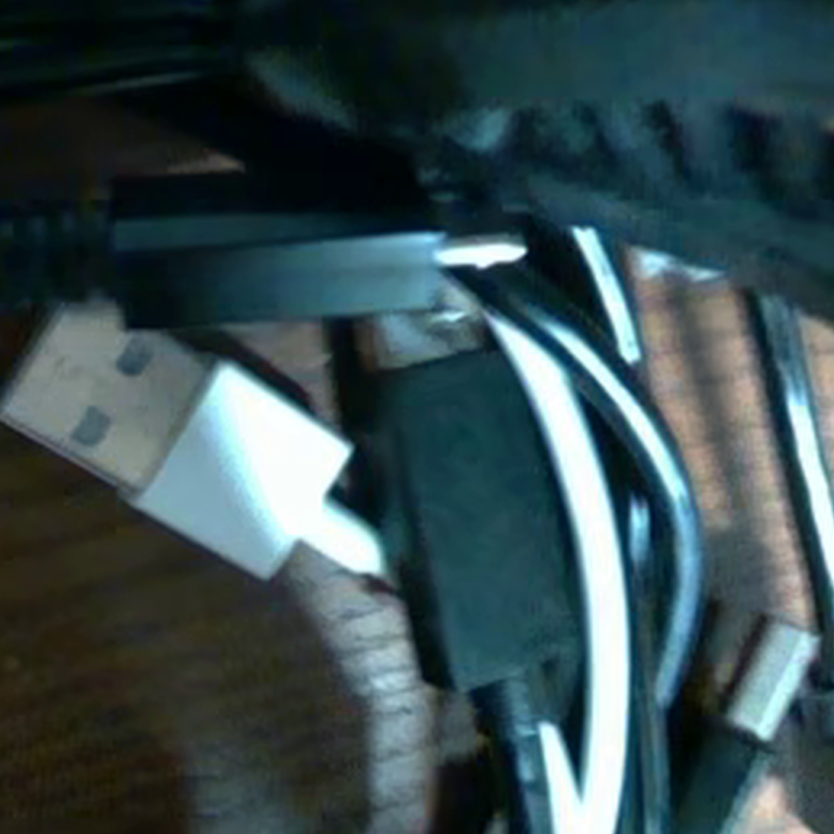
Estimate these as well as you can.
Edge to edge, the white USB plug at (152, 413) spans 1.4 cm.
